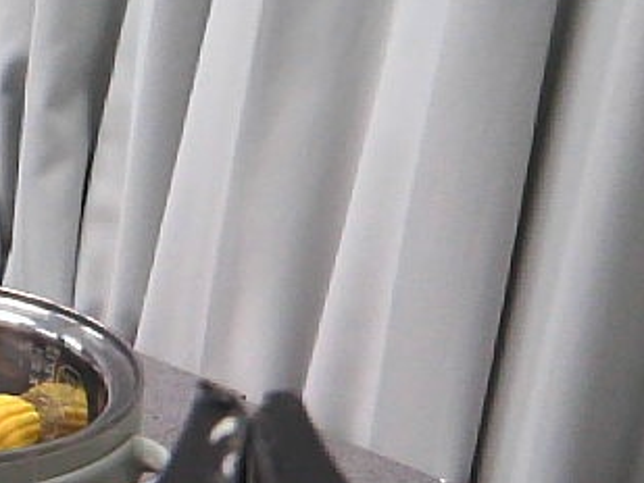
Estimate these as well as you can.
Input: What is the depth value of the spot at pixel 378,140?
Output: 81.5 cm
Input: what's the real distance the spot at pixel 242,375 to the spot at pixel 155,288
Output: 11.7 cm
Input: What's the distance from my viewpoint to the spot at pixel 163,167?
Output: 93.1 cm
Input: Camera-to-spot at pixel 328,40 range?
Output: 84.9 cm
Input: how far is it the spot at pixel 328,40 to the spot at pixel 634,300
Output: 31.7 cm
Input: Estimate depth: the spot at pixel 419,94.
Output: 78.1 cm
